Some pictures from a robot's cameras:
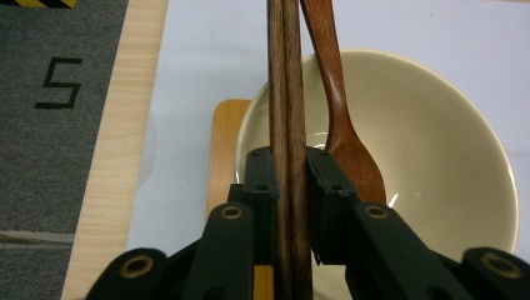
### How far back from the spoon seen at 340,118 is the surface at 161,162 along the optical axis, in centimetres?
6.4 cm.

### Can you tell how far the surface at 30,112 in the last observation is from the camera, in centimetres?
85.3 cm.

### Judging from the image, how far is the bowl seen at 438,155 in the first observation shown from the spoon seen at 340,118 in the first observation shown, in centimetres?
7.2 cm.

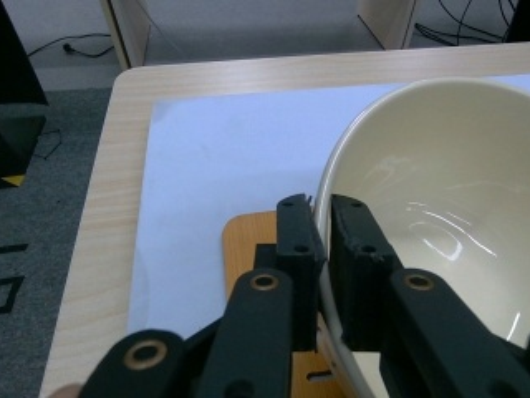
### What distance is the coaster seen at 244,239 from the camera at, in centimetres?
18.9 cm.

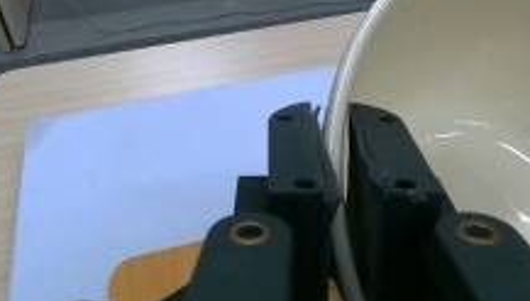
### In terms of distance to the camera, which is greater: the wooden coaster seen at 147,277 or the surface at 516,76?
The wooden coaster seen at 147,277.

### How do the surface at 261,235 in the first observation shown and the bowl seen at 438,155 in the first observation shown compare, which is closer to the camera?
The surface at 261,235 in the first observation shown.

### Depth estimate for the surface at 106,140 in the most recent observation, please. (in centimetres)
32.6 cm.

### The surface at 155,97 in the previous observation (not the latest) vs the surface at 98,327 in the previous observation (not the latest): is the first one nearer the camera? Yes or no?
No.

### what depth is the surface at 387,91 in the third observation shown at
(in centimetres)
11.4 cm.

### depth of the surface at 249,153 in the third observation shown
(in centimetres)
31.3 cm.

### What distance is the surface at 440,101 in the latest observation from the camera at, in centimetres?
12.8 cm.

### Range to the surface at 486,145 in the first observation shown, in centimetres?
12.4 cm.

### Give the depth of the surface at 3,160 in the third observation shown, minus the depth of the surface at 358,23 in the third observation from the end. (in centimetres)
11.1 cm.

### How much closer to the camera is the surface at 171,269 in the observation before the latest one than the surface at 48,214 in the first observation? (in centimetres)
57.2 cm.

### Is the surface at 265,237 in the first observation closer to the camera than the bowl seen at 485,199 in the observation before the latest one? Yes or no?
Yes.

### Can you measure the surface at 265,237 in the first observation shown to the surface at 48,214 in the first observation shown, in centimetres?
92.3 cm.

